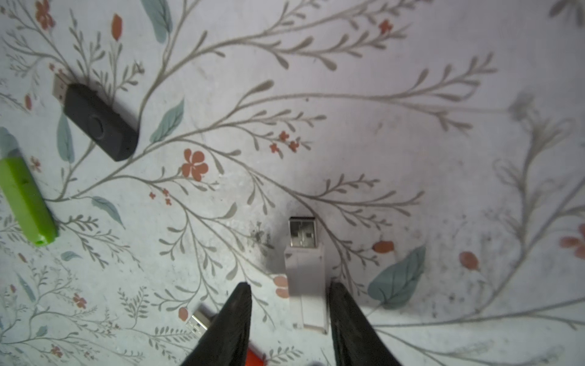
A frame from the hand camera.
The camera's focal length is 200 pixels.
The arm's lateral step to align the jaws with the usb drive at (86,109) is 0.102 meters left.
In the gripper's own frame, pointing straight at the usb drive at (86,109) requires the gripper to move up.
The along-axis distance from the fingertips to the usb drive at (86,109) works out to 0.041 meters.
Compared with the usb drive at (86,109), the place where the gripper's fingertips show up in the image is lower.
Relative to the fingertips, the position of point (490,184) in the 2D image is higher.
